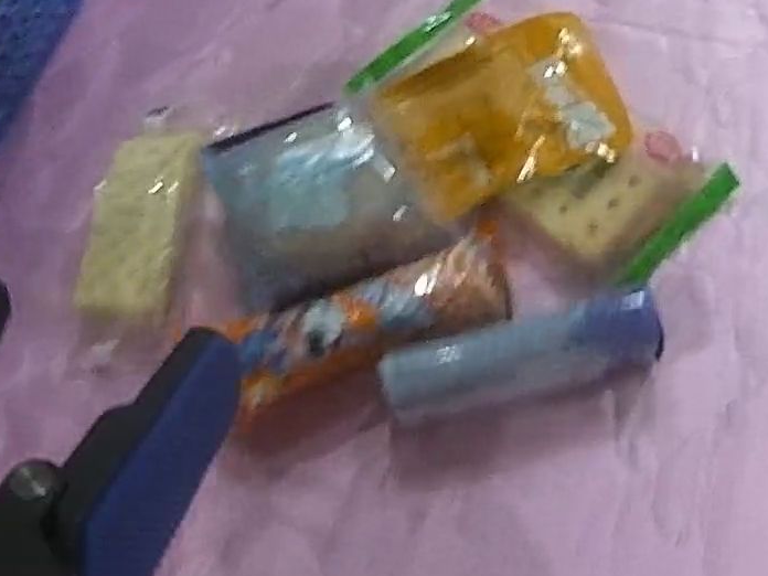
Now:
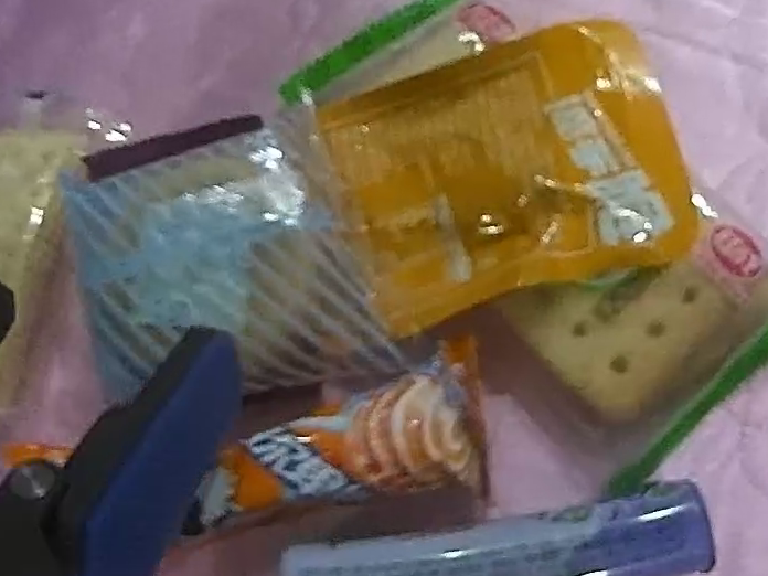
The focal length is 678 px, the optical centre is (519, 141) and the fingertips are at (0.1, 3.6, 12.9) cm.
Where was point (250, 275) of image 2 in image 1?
[345, 194]
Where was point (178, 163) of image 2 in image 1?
[280, 135]
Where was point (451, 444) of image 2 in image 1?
[484, 281]
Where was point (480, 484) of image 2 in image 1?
[505, 307]
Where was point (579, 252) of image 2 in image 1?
[555, 156]
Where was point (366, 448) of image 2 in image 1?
[430, 285]
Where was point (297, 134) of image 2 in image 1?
[366, 108]
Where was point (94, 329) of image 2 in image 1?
[234, 249]
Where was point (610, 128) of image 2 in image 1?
[568, 77]
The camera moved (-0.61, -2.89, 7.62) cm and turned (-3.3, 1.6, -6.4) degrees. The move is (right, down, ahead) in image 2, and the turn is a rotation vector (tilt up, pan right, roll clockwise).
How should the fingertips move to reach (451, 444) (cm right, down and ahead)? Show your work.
In image 1: (484, 281)
Lens distortion: too large to triangulate
Depth ≈ 11.8 cm
Right of the camera ≈ -1.3 cm
Down from the camera ≈ 5.7 cm
From the fingertips = (right, down, depth) - fingertips = (-1.3, 5.7, 11.8) - (0.1, 3.6, 12.9) = (-1.4, 2.1, -1.1) cm
Between the fingers? maybe
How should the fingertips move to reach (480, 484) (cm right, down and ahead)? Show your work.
In image 1: (505, 307)
Lens distortion: too large to triangulate
Depth ≈ 12.2 cm
Right of the camera ≈ -0.8 cm
Down from the camera ≈ 6.8 cm
From the fingertips = (right, down, depth) - fingertips = (-0.8, 6.8, 12.2) - (0.1, 3.6, 12.9) = (-0.9, 3.2, -0.7) cm
Between the fingers? no
